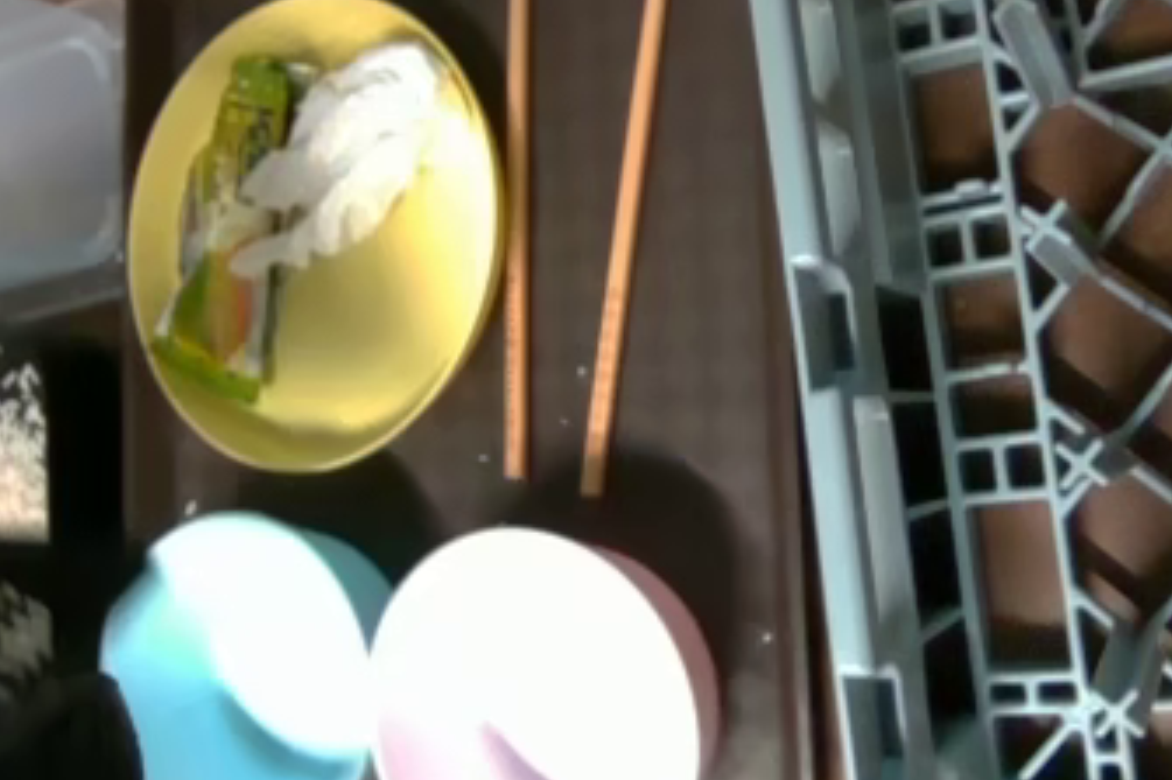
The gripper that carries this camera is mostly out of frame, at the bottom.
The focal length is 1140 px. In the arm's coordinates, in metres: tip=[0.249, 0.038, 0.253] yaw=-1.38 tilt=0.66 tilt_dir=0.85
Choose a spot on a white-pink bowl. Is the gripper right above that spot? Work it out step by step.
White-pink bowl: pixel (540, 652)
Spot straight below the gripper: (1058, 537)
Gap right in the image ≈ -0.172 m
Gap up in the image ≈ -0.046 m
Image right, in the arm's axes = (cos(yaw), sin(yaw)) = (cos(-1.38), sin(-1.38)) = (0.190, -0.982)
Image up, in the arm's axes = (-sin(yaw), cos(yaw)) = (0.982, 0.190)
Move = gap right · image right + gap up · image up = -0.172 · (0.190, -0.982) + (-0.046) · (0.982, 0.190) = (-0.078, 0.160) m
Goal = tip + move = (0.249, 0.038) + (-0.078, 0.160) = (0.171, 0.198) m
Distance to move = √((-0.078)² + 0.160²) = 0.178 m
Lined up (within 0.02 m)? 0.178 ≥ 0.02, so no
